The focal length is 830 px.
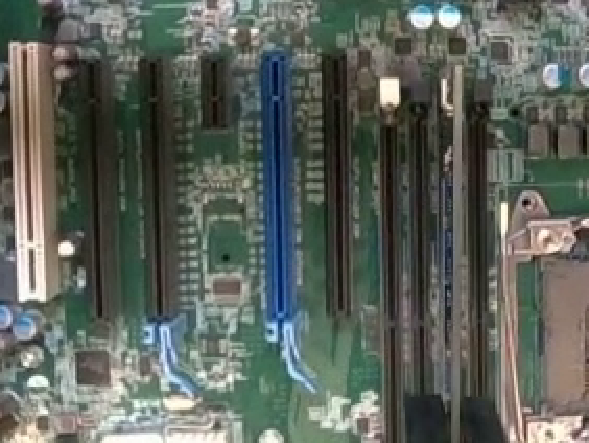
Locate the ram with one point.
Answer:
[452,266]

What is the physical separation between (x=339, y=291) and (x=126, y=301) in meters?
0.076

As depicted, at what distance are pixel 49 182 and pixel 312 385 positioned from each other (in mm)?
114

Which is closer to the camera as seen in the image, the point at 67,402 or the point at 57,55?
the point at 57,55

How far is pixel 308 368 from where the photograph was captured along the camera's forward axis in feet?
0.974

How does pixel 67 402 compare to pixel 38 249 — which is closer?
pixel 38 249

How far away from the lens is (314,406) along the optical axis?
0.978 feet

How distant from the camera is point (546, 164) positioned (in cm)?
28.3

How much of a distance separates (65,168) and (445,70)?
13.6 cm

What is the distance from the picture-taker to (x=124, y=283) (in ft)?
0.977

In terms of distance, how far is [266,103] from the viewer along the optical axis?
279 millimetres

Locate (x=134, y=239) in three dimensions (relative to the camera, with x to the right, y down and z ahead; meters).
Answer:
(-0.055, 0.006, 0.296)

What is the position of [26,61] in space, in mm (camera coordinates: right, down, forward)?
(-88, -53, 279)

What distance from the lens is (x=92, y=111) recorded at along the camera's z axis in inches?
11.17

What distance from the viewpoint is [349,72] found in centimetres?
28.4

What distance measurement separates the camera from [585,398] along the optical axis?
28.9 cm
